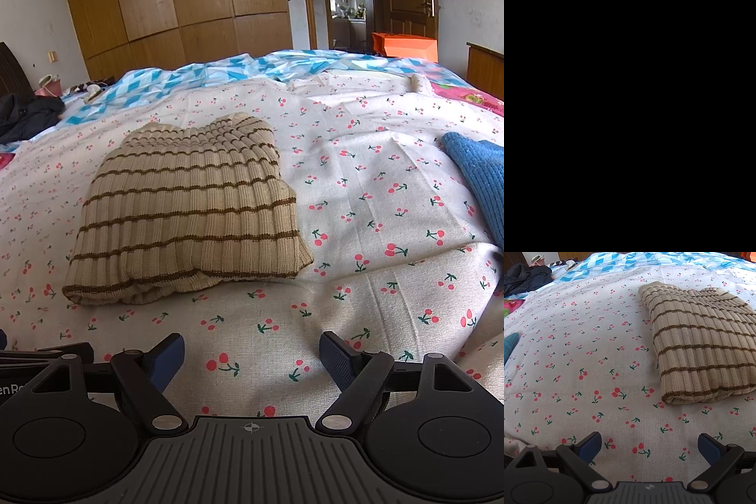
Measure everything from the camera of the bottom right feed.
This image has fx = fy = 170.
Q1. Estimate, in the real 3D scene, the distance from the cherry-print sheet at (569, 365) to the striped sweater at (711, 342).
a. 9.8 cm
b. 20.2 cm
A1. b

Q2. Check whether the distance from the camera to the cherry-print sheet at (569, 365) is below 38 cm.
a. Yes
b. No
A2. a

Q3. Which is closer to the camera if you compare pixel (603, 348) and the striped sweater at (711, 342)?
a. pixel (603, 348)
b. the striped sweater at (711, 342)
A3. b

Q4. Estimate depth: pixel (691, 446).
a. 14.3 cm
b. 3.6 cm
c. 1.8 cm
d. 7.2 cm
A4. a

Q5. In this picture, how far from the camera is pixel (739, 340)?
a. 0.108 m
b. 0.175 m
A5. b

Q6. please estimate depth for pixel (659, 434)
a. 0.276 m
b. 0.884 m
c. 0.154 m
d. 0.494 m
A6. c

